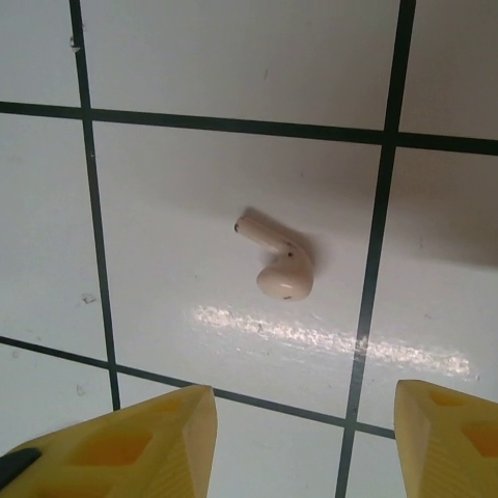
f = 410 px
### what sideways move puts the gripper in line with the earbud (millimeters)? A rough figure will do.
Left: 5 millimeters

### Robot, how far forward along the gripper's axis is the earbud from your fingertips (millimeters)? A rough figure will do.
About 42 millimeters

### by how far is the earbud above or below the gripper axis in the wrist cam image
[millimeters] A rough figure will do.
Up: 8 millimeters

